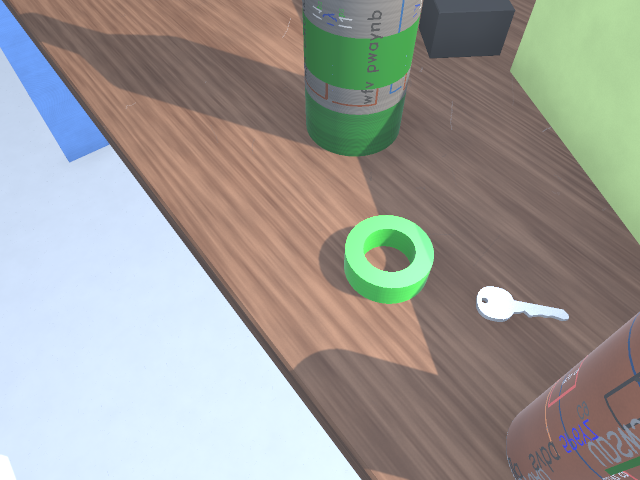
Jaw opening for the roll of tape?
That'd be about 5.2 centimetres.
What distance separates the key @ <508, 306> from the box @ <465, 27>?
26.1 centimetres or so.
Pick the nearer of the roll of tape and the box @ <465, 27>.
The roll of tape.
